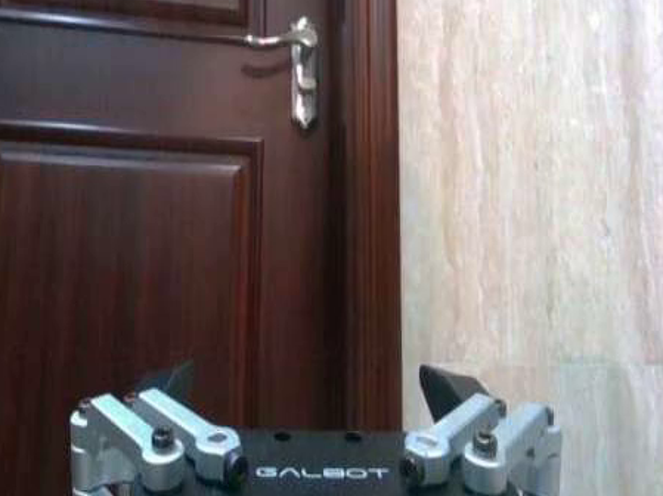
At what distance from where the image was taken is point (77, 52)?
723mm

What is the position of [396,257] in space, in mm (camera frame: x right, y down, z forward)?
(91, 9, 711)

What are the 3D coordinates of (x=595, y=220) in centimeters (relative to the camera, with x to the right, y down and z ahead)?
(41.8, -3.4, 81.4)

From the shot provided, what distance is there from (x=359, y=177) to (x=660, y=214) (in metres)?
0.509

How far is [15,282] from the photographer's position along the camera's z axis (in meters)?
0.679

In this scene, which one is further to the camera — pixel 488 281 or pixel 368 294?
pixel 488 281

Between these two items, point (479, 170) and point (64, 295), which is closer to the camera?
point (64, 295)

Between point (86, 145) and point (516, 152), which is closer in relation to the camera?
point (86, 145)

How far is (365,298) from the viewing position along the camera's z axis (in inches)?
27.59

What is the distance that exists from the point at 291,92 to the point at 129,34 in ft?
0.903

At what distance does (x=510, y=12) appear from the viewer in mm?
813

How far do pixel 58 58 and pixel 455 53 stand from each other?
631 millimetres

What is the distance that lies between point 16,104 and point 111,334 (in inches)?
12.01

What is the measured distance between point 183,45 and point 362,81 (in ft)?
0.980

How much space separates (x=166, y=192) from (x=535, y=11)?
2.118ft

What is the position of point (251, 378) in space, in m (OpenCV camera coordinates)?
(-0.128, 0.155, 0.769)

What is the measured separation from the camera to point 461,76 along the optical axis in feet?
2.564

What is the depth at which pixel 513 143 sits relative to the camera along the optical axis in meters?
0.792

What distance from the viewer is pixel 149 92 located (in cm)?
74.9

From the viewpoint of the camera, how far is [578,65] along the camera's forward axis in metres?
0.834

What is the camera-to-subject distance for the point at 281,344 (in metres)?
0.780
